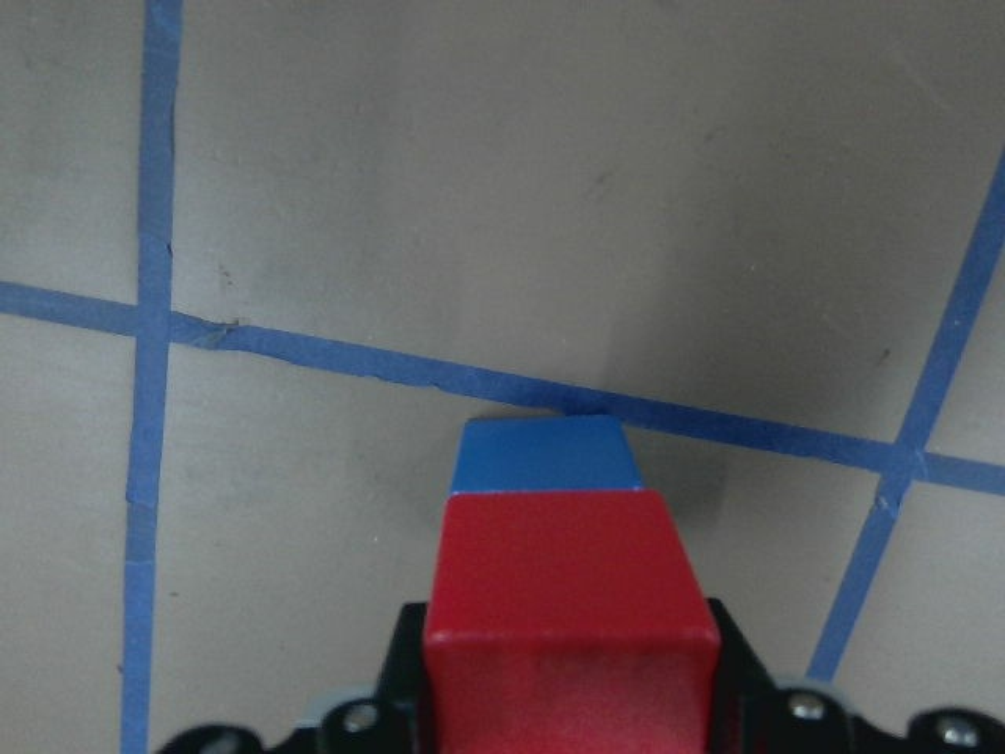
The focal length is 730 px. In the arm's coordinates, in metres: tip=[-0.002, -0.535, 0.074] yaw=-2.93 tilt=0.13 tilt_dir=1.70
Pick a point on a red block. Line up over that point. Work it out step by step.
Red block: pixel (573, 636)
Going straight down, the gripper lands at: (559, 640)
Error right in the image ~ 0.001 m
Error up in the image ~ 0.022 m
Image right, in the arm's axes = (cos(yaw), sin(yaw)) = (cos(-2.93), sin(-2.93)) = (-0.978, -0.210)
Image up, in the arm's axes = (-sin(yaw), cos(yaw)) = (0.210, -0.978)
Move = error right * image right + error up * image up = 0.001 * (-0.978, -0.210) + 0.022 * (0.210, -0.978) = (0.004, -0.022) m
New position = tip + move = (-0.002, -0.535) + (0.004, -0.022) = (0.002, -0.557) m
Length of the move = sqrt(0.004**2 + (-0.022)**2) = 0.022 m
Already lined up (within 0.02 m)? 0.022 >= 0.02, so no
